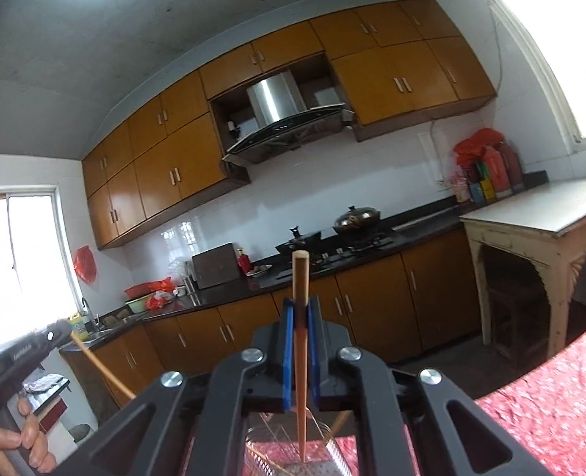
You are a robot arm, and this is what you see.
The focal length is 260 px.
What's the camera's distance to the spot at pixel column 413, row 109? 137.2 cm.
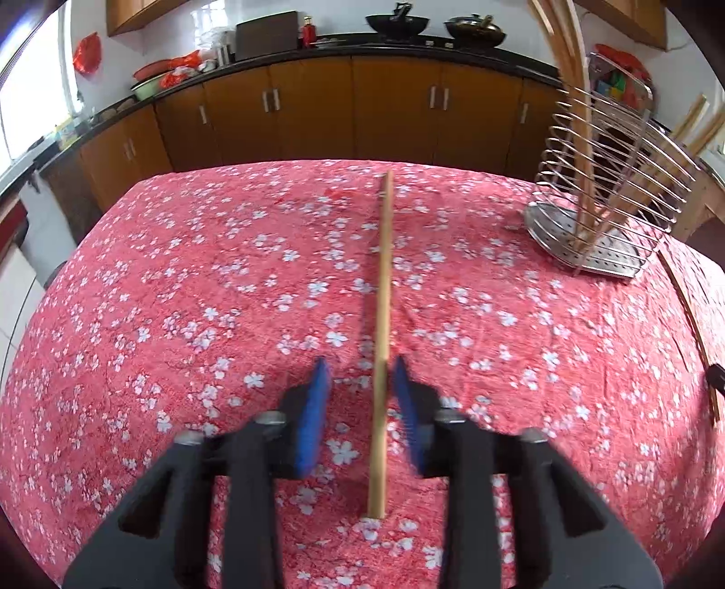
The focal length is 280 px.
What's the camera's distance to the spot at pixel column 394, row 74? 90.8 cm.
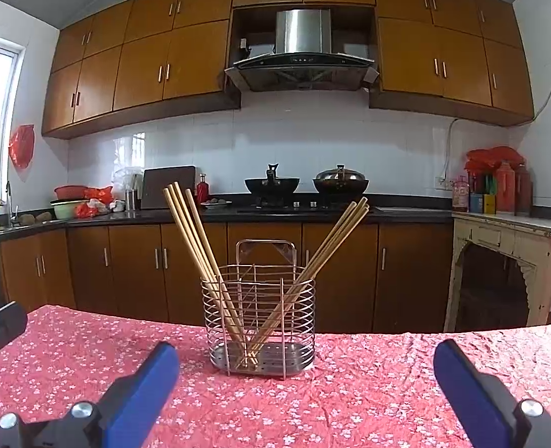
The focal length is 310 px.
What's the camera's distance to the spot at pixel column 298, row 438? 25.2 cm.
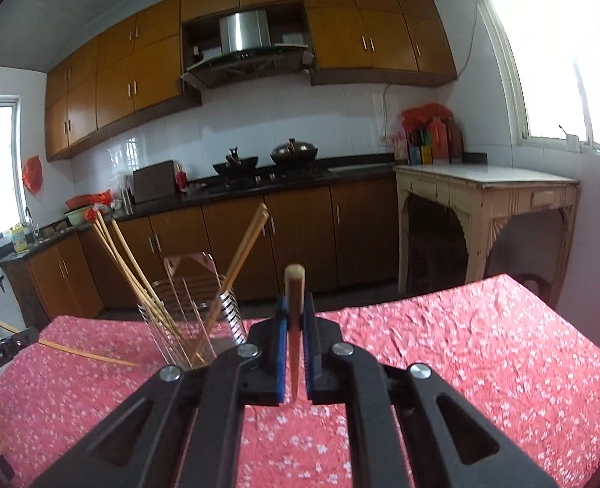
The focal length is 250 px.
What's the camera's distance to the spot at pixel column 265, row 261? 152.9 cm.
